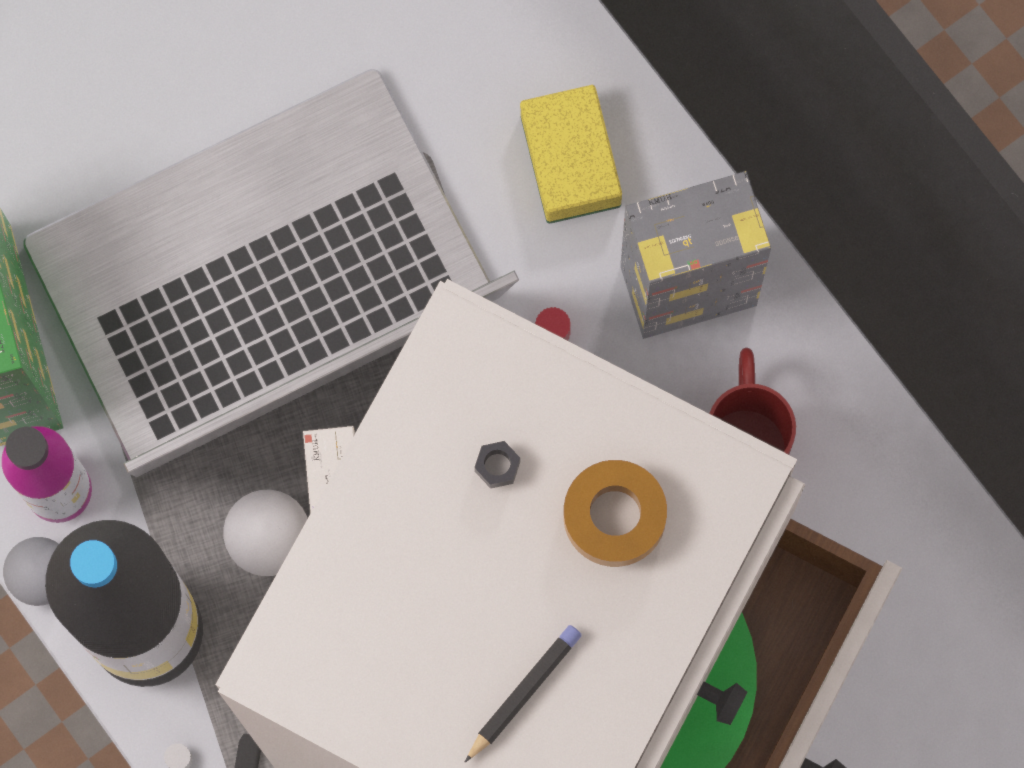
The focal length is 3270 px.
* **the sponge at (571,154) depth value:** 2.59 m
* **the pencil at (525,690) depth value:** 2.03 m
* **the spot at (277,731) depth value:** 2.10 m
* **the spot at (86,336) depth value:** 2.58 m
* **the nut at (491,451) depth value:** 2.06 m
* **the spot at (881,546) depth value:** 2.55 m
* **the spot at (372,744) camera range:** 2.03 m
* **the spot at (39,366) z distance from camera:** 2.52 m
